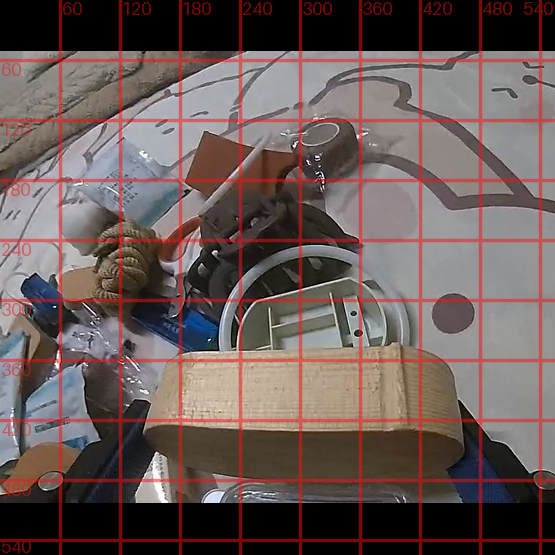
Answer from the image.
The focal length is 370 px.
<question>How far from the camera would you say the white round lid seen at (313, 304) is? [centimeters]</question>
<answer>16.3</answer>
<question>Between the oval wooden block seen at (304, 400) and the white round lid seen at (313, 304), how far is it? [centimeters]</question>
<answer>8.6</answer>
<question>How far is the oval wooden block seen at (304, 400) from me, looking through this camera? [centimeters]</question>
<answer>7.9</answer>
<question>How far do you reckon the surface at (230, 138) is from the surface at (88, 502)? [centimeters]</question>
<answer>33.2</answer>
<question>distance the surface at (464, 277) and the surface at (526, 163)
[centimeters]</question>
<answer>10.4</answer>
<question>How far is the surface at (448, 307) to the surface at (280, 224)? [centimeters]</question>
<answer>8.5</answer>
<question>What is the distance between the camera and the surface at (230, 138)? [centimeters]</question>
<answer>34.0</answer>
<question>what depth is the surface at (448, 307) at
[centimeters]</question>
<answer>15.2</answer>
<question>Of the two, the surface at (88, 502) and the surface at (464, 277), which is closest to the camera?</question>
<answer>surface at (88, 502)</answer>
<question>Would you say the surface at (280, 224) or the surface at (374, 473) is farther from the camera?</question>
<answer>surface at (280, 224)</answer>
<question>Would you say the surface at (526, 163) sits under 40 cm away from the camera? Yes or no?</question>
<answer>yes</answer>
